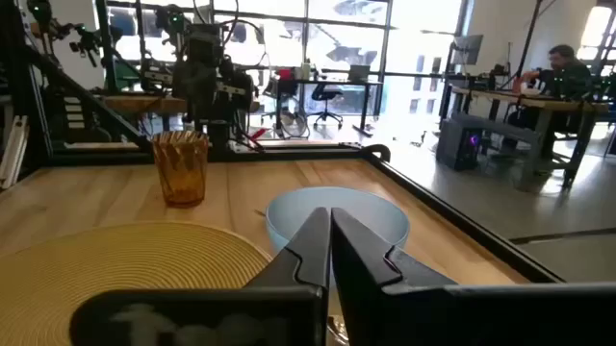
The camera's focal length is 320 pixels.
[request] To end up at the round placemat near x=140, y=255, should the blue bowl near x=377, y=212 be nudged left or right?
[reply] left
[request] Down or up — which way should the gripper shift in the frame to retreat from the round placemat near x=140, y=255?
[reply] up
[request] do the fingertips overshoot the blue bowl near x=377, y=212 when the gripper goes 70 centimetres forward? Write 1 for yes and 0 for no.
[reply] 1
